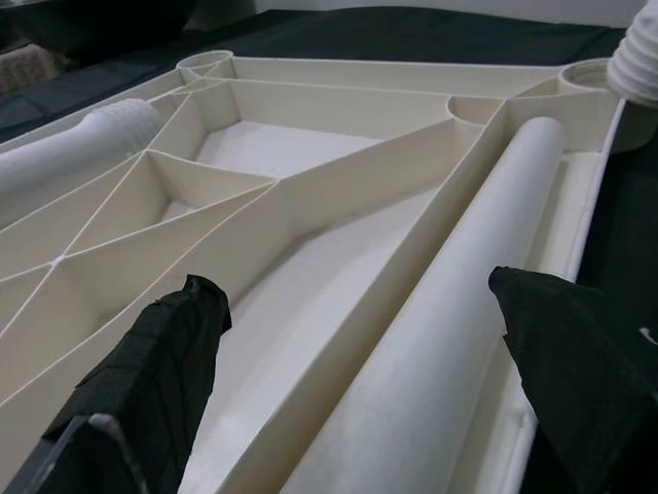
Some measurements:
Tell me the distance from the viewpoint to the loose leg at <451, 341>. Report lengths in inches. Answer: Maybe 4.7 inches.
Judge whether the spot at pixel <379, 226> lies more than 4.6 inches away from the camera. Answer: Yes.
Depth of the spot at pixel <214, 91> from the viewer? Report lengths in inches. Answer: The spot at pixel <214, 91> sits about 13.0 inches away.
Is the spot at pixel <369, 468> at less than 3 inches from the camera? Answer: No.
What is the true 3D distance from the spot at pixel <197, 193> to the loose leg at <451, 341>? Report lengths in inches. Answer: Around 6.9 inches.
